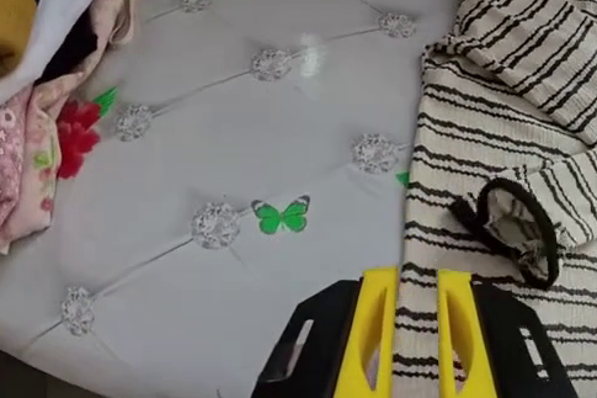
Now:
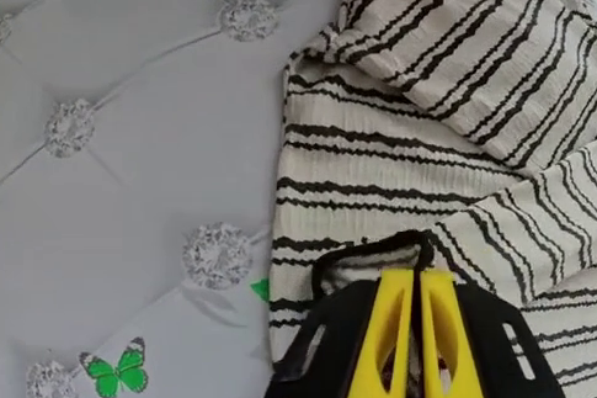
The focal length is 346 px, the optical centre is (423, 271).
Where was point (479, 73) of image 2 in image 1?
[546, 68]
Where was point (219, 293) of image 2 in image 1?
[373, 176]
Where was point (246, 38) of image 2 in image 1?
[396, 36]
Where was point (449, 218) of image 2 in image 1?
[531, 159]
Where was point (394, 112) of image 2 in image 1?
[492, 89]
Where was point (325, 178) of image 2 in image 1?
[448, 119]
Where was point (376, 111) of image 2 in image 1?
[480, 86]
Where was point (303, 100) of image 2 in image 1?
[435, 71]
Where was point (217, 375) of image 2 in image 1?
[360, 228]
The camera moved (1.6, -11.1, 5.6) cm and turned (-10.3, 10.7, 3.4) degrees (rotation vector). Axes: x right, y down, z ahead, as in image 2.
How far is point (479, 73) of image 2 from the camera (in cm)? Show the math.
In image 1: (546, 68)
Lens distortion: too large to triangulate
Depth ~ 18.7 cm
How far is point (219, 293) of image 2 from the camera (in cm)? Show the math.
In image 1: (373, 176)
Lens distortion: too large to triangulate
Depth ~ 14.7 cm
